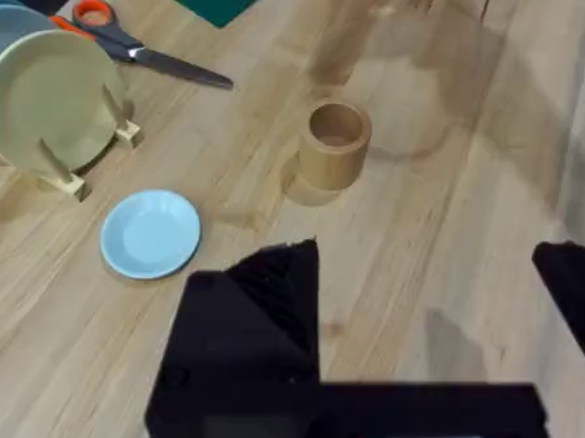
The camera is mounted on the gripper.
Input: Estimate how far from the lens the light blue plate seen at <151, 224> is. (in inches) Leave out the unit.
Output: 15.6
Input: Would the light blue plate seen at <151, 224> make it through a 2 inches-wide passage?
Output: No
